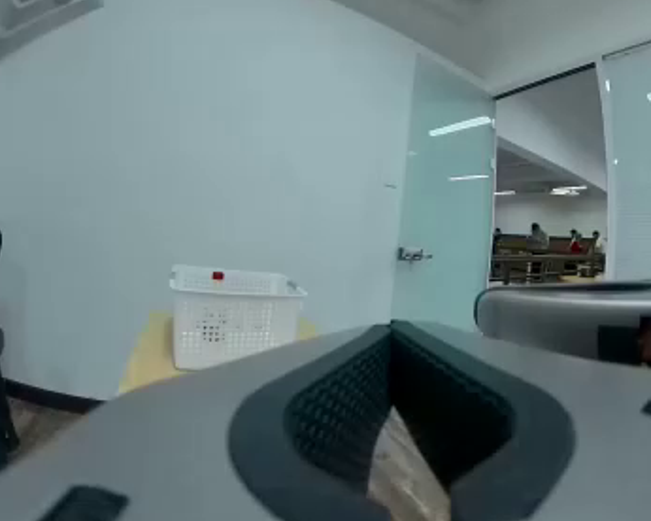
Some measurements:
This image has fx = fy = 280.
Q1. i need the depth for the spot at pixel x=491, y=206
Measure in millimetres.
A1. 1991 millimetres

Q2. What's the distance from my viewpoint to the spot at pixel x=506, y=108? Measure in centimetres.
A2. 217.5 centimetres

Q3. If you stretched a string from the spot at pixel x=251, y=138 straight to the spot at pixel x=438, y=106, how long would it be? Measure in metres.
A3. 1.310 metres

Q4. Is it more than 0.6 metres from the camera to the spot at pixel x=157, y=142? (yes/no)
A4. yes

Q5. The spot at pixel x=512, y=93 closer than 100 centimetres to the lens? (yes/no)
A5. no

